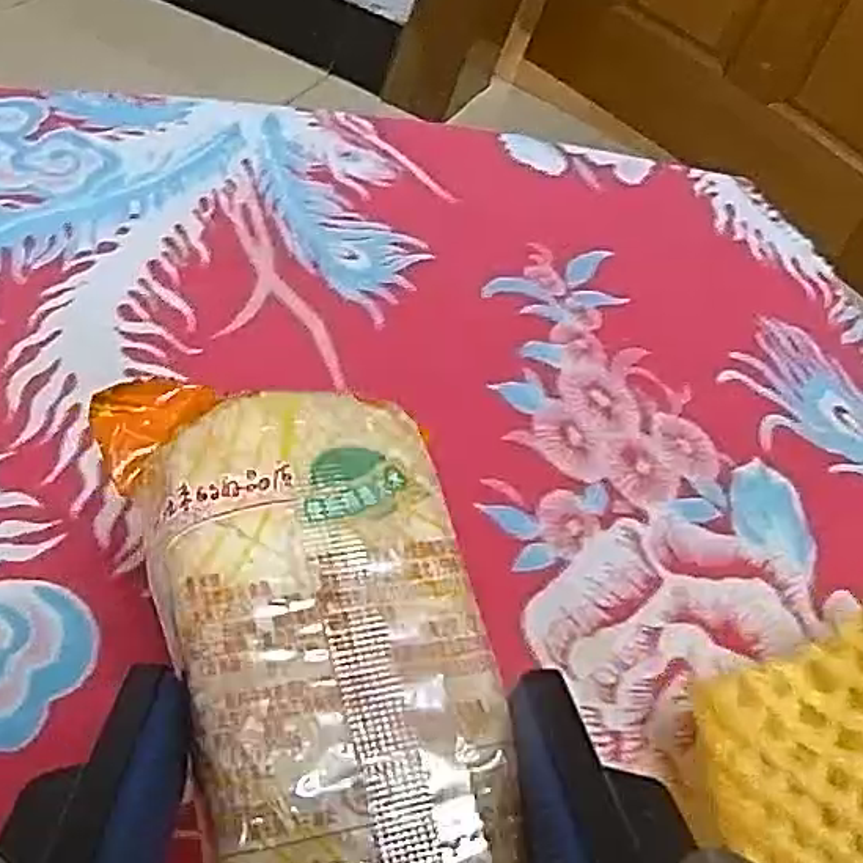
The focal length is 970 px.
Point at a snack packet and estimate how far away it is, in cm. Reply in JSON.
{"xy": [351, 742], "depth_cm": 10.8}
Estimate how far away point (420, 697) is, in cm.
11.2
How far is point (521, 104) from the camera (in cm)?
152.5
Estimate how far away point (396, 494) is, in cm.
12.9
